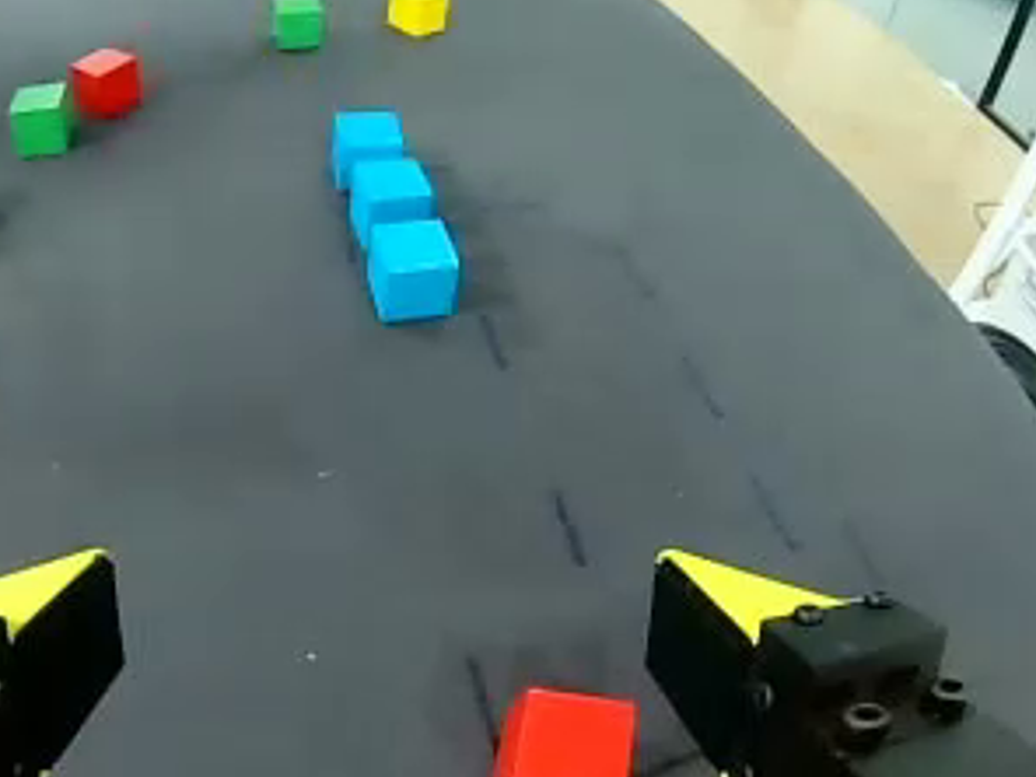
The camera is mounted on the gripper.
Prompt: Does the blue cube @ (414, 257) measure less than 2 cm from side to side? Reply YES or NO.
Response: NO

